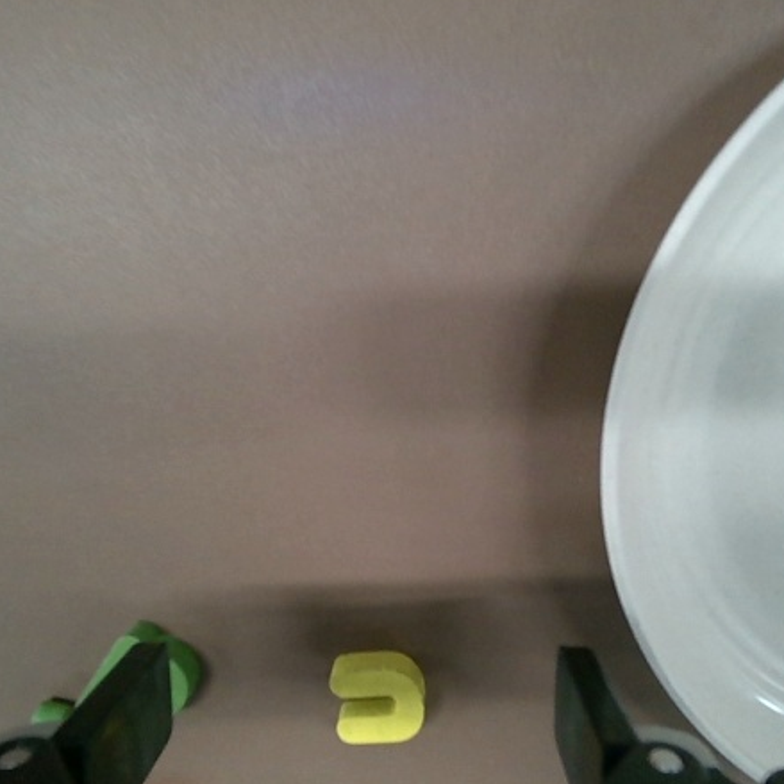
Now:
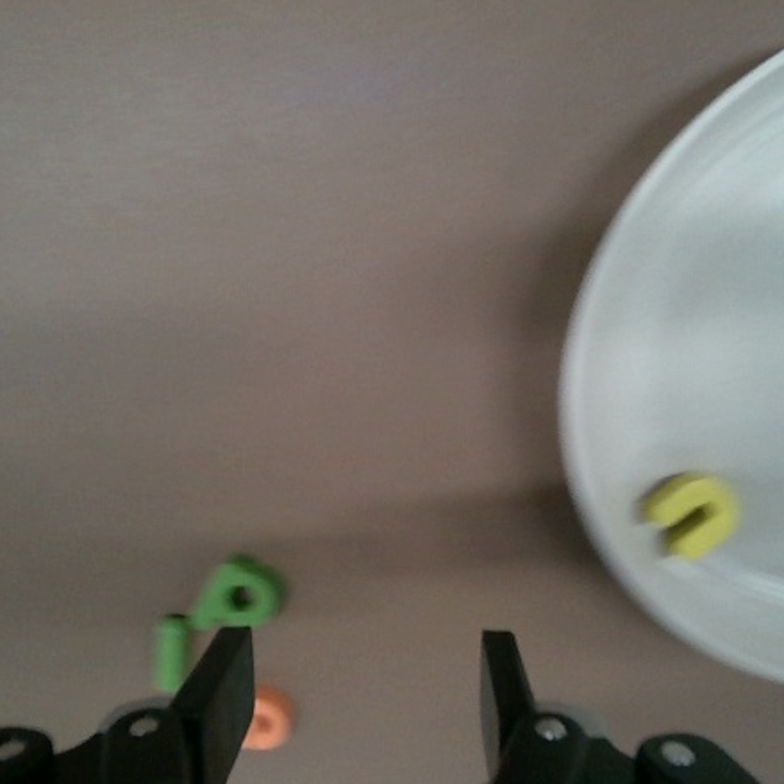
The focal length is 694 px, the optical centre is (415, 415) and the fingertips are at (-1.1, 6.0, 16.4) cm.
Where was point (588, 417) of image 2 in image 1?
[623, 499]
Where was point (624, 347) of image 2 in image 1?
[664, 424]
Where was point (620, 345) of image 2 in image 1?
[660, 422]
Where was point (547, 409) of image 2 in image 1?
[568, 489]
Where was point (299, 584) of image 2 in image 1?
[223, 670]
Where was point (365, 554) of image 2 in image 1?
[313, 637]
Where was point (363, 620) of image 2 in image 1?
[303, 721]
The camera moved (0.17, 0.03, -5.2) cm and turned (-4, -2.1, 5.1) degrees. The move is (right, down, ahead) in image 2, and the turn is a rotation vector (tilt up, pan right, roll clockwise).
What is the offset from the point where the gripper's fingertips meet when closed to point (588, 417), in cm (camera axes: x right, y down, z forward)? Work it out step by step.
Match in image 1: (623, 499)
Lens distortion: small
Corrected for the turn = (623, 499) rotated by (4, 2.1, -5.1) degrees = (654, 431)
Parallax in x = 654 - 588 = 66 px
Pixels from centre = 654 - 415 = 239 px
Depth = (focal length * move right - pixels from centre * move ahead) / parallax = (694 * 0.17 - 239 * (-5.2)) / 66 = (117.98 - (-1242.8)) / 66 = 1360.78 / 66 = 20.6 cm
Right of the camera = (x - centre x) * depth / focal length = (588 - 415) * 20.6 / 694 = 5.1 cm
Down from the camera = (y - centre y) * depth / focal length = (417 - 415) * 20.6 / 694 = 0.1 cm
Offset = (right, down, depth) - fingertips = (5.1, 0.1, 20.6) - (-1.1, 6.0, 16.4) = (6.2, -5.9, 4.2) cm
Between the fingers? no
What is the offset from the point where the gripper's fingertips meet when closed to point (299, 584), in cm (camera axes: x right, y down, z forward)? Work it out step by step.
Match in image 1: (223, 670)
Lens distortion: small
Corrected for the turn = (223, 670) rotated by (4, 2.1, -5.1) degrees = (275, 629)
Parallax in y = 629 - 584 = 45 px
Pixels from centre = 629 - 415 = 214 px
Depth = (focal length * move down - pixels from centre * move ahead) / parallax = (694 * 0.03 - 214 * (-5.2)) / 45 = (20.82 - (-1112.8)) / 45 = 1133.62 / 45 = 25.2 cm
Right of the camera = (x - centre x) * depth / focal length = (299 - 415) * 25.2 / 694 = -4.2 cm
Down from the camera = (y - centre y) * depth / focal length = (584 - 415) * 25.2 / 694 = 6.1 cm
Offset = (right, down, depth) - fingertips = (-4.2, 6.1, 25.2) - (-1.1, 6.0, 16.4) = (-3.1, 0.1, 8.8) cm
Between the fingers? no
